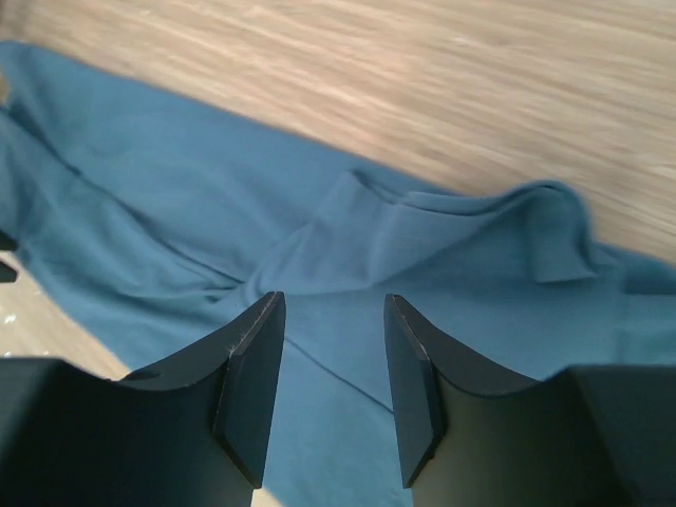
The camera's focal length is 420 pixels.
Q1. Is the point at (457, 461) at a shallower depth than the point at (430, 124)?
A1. yes

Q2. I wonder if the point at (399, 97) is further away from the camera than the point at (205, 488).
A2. yes

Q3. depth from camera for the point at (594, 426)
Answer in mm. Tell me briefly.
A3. The camera is separated from the point at (594, 426) by 33 mm.

